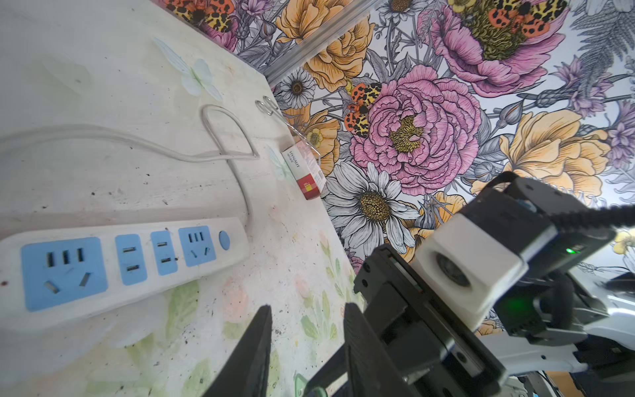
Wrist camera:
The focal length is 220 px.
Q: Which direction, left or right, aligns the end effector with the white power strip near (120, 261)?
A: Left for the white power strip near (120, 261).
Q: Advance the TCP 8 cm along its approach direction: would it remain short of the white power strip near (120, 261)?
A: No
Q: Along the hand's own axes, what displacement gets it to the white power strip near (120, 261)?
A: It's 13.4 cm left, 2.4 cm down and 5.7 cm forward in the gripper's frame.
